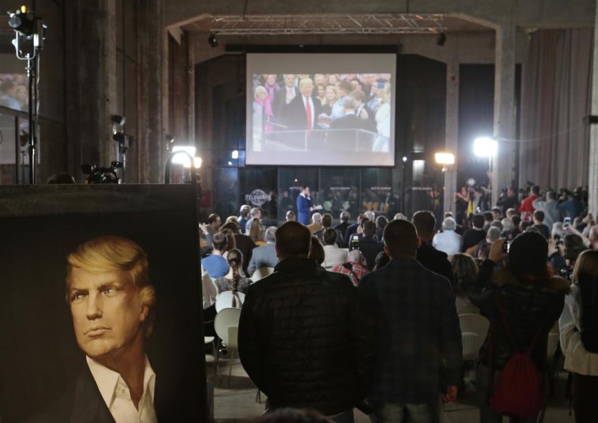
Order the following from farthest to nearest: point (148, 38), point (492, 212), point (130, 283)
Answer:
point (148, 38) > point (492, 212) > point (130, 283)

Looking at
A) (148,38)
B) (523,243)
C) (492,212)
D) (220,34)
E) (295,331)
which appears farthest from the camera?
(220,34)

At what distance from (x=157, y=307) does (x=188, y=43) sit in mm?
21951

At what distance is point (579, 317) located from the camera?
12.5 feet

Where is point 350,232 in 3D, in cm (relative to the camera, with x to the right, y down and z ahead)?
(88, 36, 1126)

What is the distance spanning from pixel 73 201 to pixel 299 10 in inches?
703

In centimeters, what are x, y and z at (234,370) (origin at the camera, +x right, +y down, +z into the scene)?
(-65, 160, 657)

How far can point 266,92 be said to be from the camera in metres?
21.5

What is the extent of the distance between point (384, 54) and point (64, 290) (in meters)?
20.7

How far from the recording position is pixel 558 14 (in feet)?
60.4

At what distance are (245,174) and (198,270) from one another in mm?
21502

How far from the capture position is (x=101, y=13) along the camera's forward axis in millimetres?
12653

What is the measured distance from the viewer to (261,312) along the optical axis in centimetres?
287

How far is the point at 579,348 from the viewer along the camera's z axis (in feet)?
12.5

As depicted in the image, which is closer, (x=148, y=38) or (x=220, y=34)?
(x=148, y=38)

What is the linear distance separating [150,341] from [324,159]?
1971 cm

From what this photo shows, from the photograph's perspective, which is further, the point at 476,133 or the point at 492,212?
the point at 476,133

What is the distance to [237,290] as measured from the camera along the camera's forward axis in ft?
20.8

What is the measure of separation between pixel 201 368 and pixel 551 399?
14.9ft

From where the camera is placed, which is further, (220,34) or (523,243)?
(220,34)

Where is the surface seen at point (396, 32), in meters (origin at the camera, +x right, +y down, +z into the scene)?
(2.98, -5.45, 20.10)

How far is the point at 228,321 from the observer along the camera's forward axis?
5662 millimetres

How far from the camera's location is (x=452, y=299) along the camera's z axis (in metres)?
3.22
